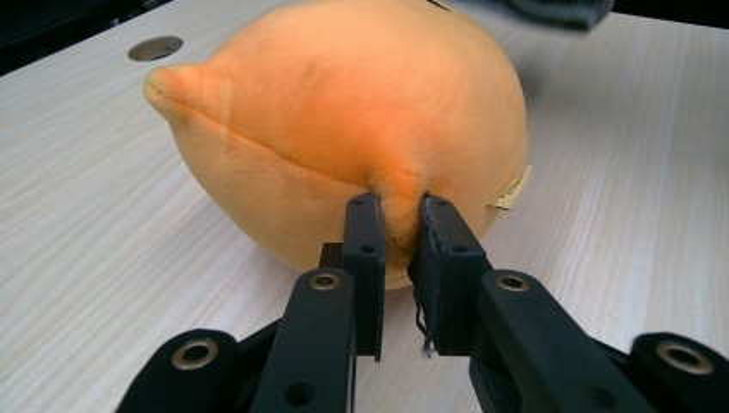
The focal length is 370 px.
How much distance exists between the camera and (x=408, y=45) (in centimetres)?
11.7

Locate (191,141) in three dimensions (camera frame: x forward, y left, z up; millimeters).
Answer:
(105, 49, 18)

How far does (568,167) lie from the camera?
0.217 meters

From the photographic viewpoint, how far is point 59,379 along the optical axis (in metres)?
0.151

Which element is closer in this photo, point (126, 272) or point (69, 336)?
point (69, 336)

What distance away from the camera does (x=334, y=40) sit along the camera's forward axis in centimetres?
11.7

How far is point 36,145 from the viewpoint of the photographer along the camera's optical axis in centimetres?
25.8

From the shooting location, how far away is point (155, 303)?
0.172 meters

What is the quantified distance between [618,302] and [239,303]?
167 millimetres

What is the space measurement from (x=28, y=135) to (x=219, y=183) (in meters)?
0.258

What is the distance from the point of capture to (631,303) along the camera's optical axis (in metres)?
0.160

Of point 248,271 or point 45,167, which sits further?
point 45,167

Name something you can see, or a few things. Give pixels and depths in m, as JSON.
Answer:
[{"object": "plush toy", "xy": [344, 121], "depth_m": 0.109}]

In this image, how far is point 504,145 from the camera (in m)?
0.128

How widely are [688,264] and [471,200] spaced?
0.132 metres

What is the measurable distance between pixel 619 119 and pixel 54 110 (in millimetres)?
411

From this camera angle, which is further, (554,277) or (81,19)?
(81,19)

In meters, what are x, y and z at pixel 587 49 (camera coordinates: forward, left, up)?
(0.307, -0.184, 0.131)
